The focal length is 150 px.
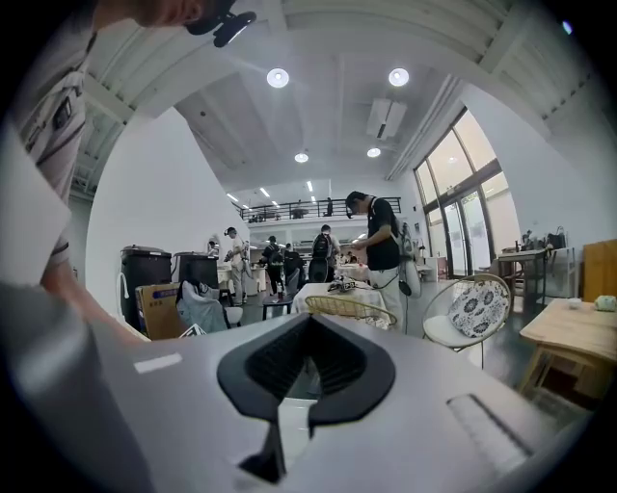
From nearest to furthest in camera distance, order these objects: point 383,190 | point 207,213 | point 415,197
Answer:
point 207,213 < point 415,197 < point 383,190

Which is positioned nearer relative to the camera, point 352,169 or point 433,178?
point 433,178

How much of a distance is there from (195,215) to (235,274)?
1.596 m

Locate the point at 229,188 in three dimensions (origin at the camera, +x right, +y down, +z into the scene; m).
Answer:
(-4.190, -2.758, 6.535)

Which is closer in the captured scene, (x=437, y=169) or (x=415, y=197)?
(x=437, y=169)

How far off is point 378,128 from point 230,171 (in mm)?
6975

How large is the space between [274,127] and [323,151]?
2240 mm

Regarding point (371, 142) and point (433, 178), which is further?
point (371, 142)

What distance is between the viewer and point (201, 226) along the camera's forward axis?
2574 millimetres

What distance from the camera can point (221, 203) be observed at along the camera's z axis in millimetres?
3323

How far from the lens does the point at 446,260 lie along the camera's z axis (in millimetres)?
3620

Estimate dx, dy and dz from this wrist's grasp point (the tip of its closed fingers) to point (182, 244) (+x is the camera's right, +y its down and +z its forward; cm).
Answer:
(-227.3, -2.5, 194.4)

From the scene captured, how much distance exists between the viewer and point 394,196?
5863 mm

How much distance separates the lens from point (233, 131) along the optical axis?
14.756 ft

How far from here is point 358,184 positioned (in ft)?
20.989

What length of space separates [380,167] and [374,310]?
7109mm

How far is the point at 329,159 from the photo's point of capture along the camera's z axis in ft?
19.732

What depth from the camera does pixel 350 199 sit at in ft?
4.475

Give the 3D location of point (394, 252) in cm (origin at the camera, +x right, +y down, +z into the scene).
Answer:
(69.0, 8.6, 112.4)

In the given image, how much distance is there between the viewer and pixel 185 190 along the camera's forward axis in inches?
83.25

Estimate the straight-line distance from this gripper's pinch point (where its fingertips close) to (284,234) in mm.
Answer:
6201

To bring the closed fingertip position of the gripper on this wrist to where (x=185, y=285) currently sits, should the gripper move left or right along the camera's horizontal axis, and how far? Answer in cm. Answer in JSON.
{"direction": "left", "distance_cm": 102.7}

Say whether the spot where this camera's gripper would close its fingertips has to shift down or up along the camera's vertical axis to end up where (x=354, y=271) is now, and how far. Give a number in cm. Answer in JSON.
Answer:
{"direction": "down", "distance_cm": 46.0}

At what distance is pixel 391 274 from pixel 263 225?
594.6cm

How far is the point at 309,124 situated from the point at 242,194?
4620mm

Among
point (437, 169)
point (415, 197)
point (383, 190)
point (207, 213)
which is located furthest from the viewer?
point (383, 190)

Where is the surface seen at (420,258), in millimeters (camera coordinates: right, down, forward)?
(3811, 566, 4419)
